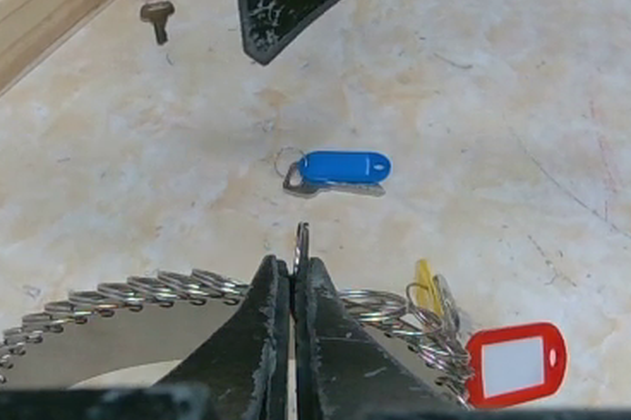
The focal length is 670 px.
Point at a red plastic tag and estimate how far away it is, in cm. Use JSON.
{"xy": [520, 360], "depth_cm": 19.3}
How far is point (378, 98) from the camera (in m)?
0.395
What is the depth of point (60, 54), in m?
0.461
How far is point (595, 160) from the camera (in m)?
0.343
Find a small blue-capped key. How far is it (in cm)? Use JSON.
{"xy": [357, 172], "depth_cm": 35.1}
